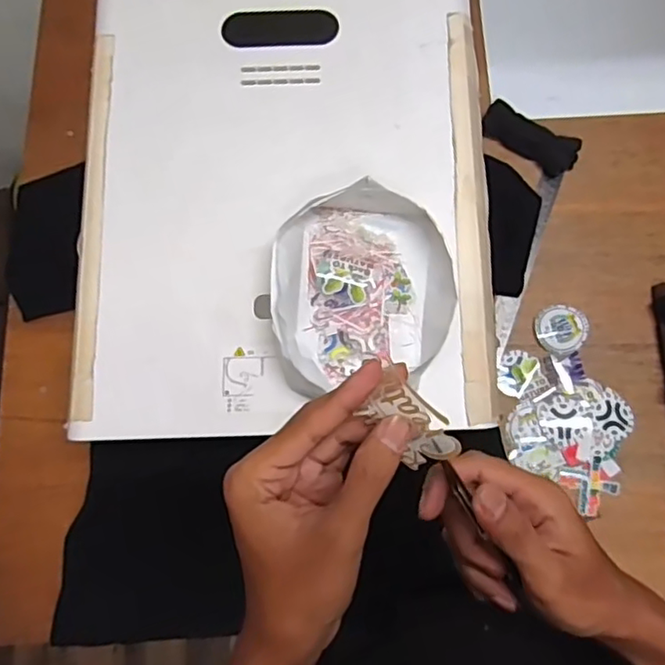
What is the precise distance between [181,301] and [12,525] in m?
0.364

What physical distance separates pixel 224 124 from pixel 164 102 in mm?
67

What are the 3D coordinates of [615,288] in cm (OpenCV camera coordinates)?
(35.0, -5.5, 72.7)

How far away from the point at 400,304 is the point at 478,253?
0.095 metres

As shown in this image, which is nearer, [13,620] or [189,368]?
[189,368]

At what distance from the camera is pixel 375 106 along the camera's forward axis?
614 millimetres

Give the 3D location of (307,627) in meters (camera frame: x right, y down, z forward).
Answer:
(-0.012, 0.141, 0.294)

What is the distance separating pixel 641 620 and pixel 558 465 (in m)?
0.375

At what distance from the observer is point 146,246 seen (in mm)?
601

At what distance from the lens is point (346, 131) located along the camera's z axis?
61.4 centimetres

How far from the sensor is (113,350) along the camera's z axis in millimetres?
585

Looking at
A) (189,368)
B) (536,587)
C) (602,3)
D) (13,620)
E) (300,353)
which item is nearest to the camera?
(536,587)

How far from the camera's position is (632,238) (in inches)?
29.15

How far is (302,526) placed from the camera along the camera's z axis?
0.985ft

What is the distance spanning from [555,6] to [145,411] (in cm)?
83.3

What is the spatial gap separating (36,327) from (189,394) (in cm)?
31.5

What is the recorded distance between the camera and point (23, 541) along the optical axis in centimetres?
72.3

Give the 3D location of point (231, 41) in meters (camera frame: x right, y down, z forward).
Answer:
(-0.107, -0.309, 0.638)

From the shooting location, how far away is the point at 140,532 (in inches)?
27.94

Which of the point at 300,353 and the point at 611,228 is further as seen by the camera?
the point at 611,228

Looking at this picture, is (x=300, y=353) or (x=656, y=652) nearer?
(x=656, y=652)

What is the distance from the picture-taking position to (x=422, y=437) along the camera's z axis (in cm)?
30.7

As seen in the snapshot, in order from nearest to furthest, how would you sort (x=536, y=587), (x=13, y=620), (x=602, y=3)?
(x=536, y=587), (x=13, y=620), (x=602, y=3)
